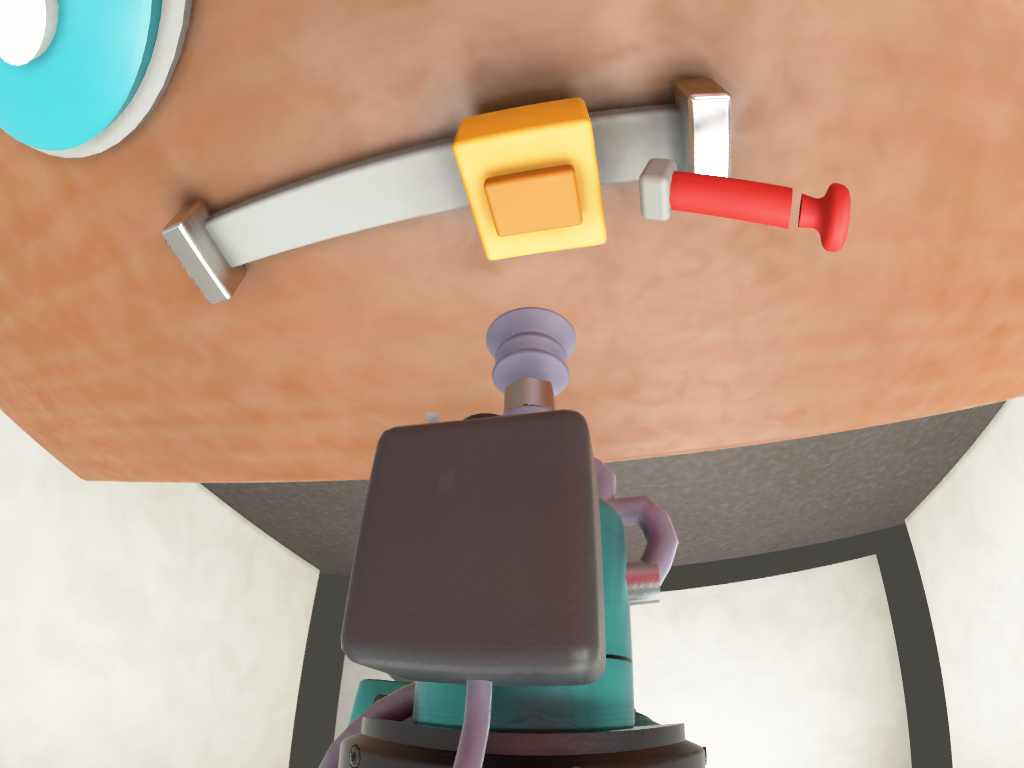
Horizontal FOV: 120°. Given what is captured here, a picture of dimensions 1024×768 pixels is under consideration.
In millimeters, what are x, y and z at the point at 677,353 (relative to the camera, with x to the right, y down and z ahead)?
(114, -21, 323)

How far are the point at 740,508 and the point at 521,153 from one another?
290.4 cm

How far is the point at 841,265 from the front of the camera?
9.97 inches

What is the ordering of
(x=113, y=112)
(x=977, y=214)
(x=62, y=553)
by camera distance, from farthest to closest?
(x=62, y=553) > (x=977, y=214) > (x=113, y=112)

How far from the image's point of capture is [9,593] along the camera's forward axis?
121.8cm

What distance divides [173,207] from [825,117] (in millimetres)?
369

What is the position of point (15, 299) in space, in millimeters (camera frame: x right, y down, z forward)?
(-467, -79, 285)

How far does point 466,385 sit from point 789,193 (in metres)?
0.258

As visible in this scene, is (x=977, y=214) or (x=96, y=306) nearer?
(x=977, y=214)

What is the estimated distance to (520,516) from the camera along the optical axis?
58 millimetres

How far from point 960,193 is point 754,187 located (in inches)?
7.94

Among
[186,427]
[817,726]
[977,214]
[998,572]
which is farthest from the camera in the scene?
[817,726]

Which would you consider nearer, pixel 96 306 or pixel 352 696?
pixel 96 306

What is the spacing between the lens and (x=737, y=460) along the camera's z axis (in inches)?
86.31

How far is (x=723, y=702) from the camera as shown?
10.438 feet

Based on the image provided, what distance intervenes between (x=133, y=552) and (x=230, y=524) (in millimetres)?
875

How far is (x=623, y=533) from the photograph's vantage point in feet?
0.299

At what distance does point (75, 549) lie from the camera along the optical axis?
5.487 ft

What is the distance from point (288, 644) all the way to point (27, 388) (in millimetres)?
3680

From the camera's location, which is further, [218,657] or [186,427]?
[218,657]

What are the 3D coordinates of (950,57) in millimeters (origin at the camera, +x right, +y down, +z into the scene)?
(227, -169, 138)

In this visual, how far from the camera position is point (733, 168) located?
0.216m

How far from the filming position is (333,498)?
8.738ft
